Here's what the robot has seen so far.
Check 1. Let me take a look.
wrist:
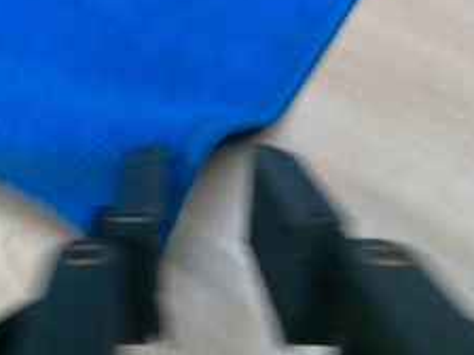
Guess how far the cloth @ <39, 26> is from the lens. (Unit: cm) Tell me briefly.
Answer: Depth: 17.2 centimetres.
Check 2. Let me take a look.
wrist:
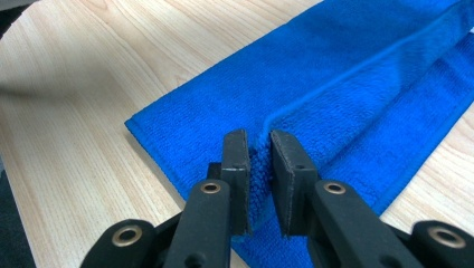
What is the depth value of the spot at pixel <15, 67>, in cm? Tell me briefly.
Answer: Close to 21.0 centimetres.
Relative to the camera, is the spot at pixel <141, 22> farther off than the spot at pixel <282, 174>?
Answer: Yes
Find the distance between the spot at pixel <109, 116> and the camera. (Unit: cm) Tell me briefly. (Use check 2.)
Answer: Its depth is about 17.7 centimetres.
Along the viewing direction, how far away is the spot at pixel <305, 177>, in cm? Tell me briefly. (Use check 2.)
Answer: That's 7.3 centimetres.
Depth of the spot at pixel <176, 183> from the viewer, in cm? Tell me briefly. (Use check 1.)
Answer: The depth is 13.8 centimetres.
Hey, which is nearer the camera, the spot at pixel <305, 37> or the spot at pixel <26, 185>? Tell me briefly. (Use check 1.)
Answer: It's the spot at pixel <26, 185>.
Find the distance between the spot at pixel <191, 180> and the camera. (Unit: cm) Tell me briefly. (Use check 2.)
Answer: Roughly 13.2 centimetres.
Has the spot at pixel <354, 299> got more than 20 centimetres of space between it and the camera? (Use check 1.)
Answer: No
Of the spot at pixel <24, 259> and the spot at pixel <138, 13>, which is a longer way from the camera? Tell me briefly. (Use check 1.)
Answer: I think the spot at pixel <138, 13>.
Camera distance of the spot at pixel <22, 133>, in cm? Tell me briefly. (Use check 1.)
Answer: Maybe 14.3 centimetres.
